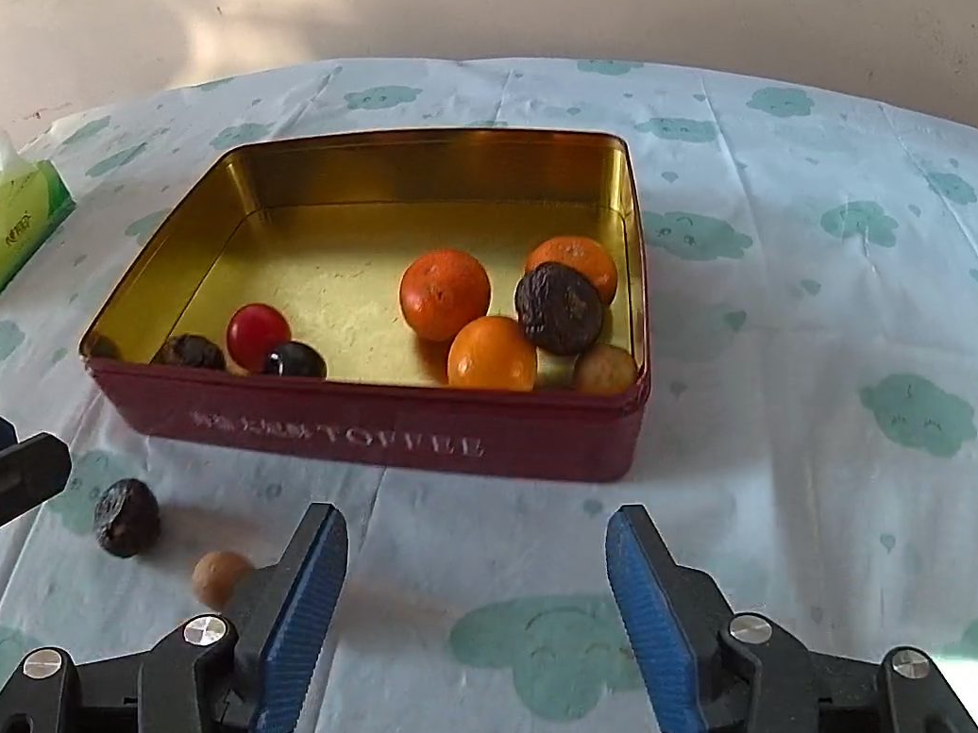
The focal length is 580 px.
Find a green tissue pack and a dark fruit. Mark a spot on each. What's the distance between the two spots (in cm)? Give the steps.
Green tissue pack: pixel (8, 206), depth ~ 33.7 cm
Dark fruit: pixel (560, 312), depth ~ 21.5 cm
Difference in the image plane ~ 41.4 cm
Depth difference = 33.7 - 21.5 = 12.2 cm
Distance = sqrt(difference in the image plane**2 + depth difference**2) = sqrt(41.4**2 + 12.2**2) = 43.2 cm
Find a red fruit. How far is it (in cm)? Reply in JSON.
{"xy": [255, 329], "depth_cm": 24.5}
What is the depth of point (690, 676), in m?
0.063
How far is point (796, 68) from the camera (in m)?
0.504
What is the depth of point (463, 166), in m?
0.314
